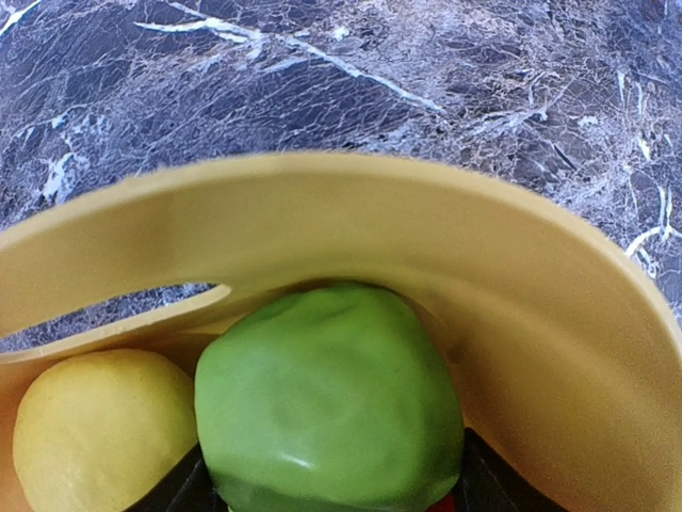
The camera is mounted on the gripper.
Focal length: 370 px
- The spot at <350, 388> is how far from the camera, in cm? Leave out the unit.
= 7.3
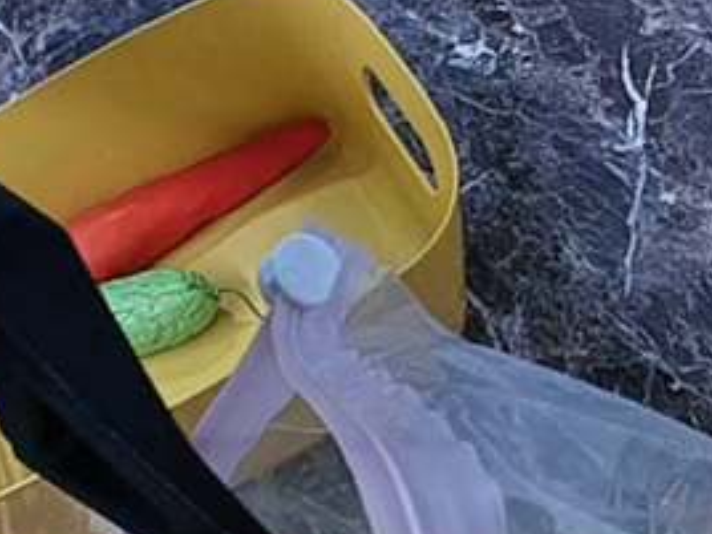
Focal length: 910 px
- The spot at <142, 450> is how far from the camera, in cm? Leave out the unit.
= 13.7
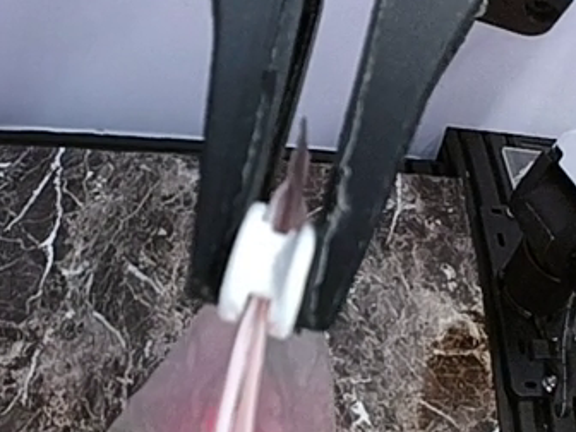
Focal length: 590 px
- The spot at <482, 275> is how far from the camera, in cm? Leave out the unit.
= 51.0
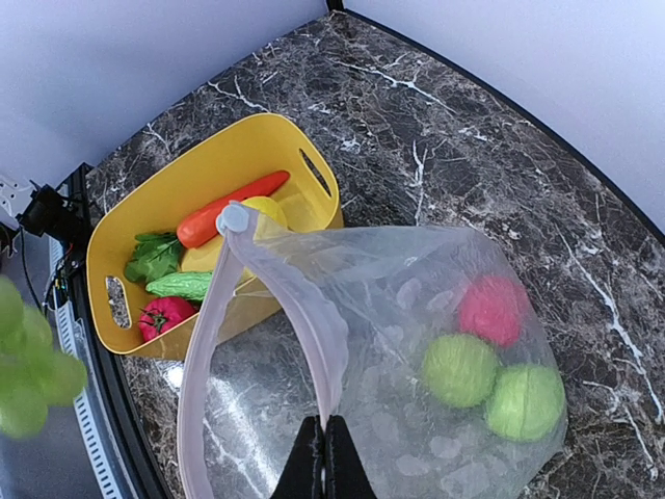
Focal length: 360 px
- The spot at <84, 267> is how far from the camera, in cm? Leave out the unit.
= 54.5
